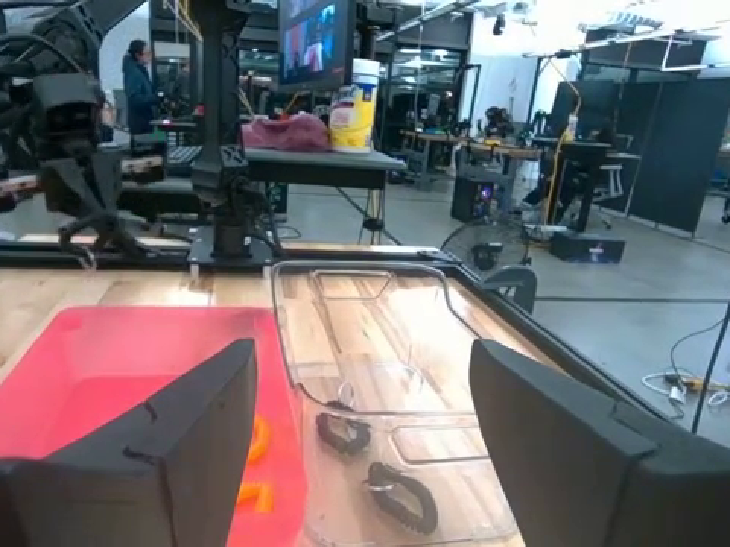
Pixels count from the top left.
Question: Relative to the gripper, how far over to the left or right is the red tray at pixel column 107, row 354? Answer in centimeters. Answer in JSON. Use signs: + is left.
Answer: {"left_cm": 20.4}

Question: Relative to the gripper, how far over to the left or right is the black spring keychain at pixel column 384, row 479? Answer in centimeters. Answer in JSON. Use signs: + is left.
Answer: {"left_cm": -3.6}

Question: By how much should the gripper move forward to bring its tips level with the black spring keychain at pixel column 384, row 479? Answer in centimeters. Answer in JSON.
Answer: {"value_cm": 18.8}

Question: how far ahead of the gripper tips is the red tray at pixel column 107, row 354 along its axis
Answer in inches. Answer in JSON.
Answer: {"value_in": 11.6}

